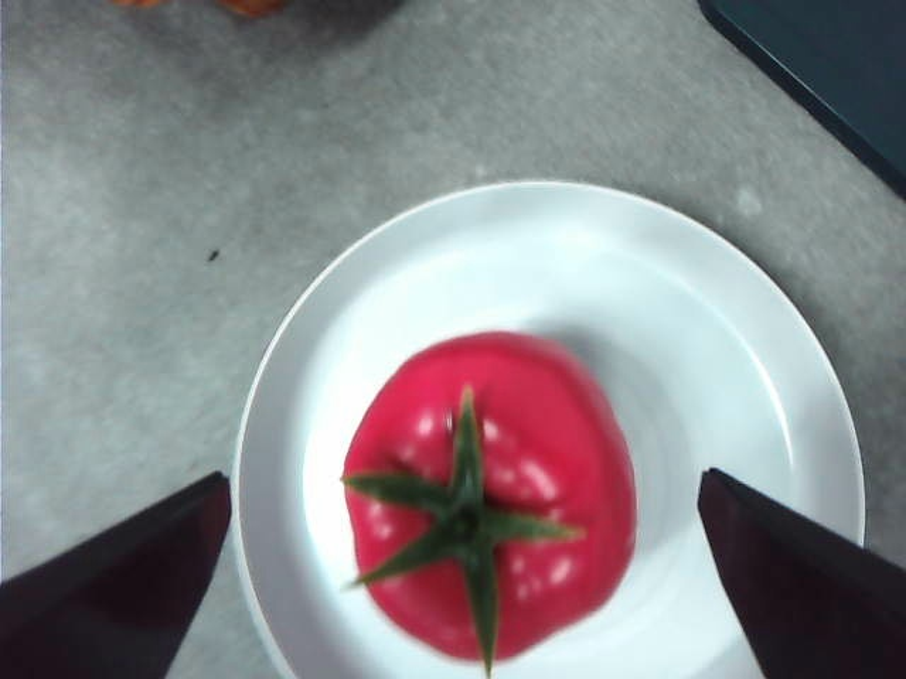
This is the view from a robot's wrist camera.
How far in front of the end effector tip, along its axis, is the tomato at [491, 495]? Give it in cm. Around 1.7 centimeters forward.
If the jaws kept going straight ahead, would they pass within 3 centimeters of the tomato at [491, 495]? Yes.
